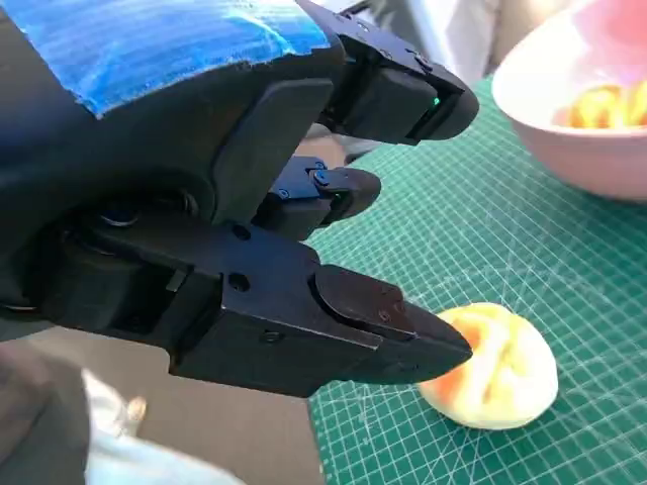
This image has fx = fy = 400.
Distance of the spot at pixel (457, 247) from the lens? roughly 0.331m
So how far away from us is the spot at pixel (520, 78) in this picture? roughly 0.309m
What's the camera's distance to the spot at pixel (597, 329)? roughly 0.232m
